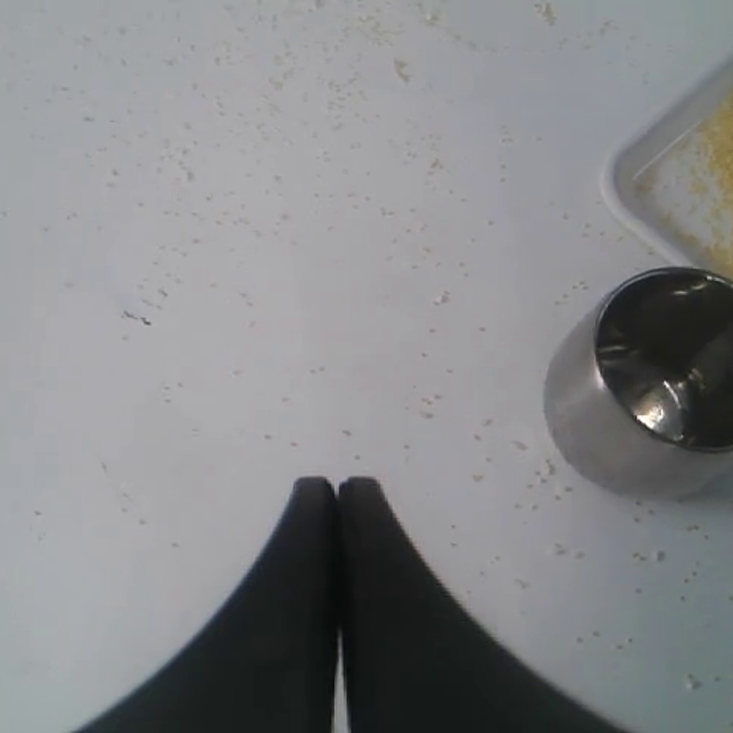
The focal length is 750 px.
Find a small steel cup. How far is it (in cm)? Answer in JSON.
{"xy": [671, 381], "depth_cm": 32.0}
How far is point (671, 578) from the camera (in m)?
0.306
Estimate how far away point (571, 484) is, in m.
0.323
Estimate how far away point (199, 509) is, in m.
0.321
